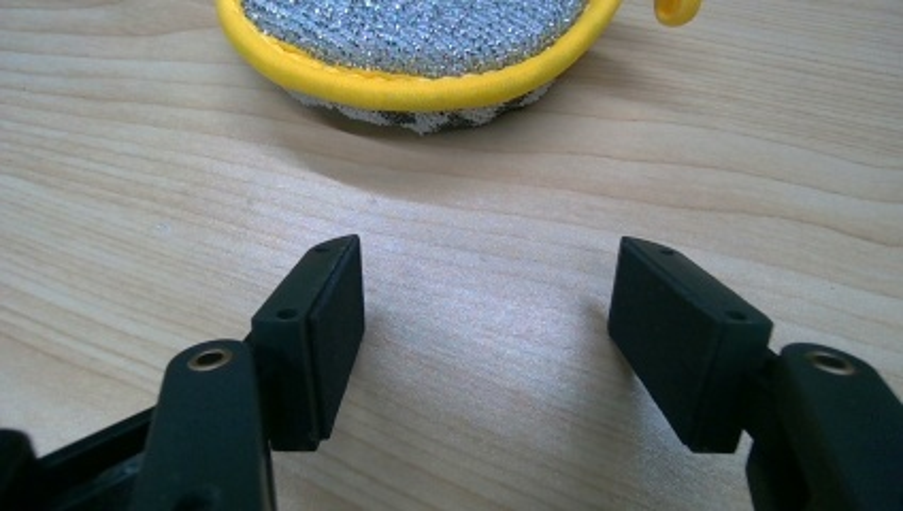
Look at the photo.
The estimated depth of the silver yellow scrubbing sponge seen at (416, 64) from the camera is 111 millimeters.
